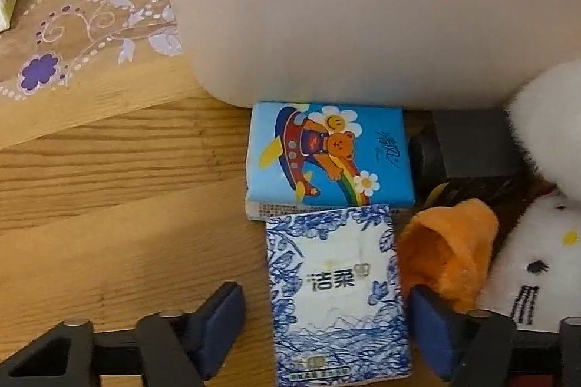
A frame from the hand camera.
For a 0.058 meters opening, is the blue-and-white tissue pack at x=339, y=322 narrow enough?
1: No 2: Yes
2

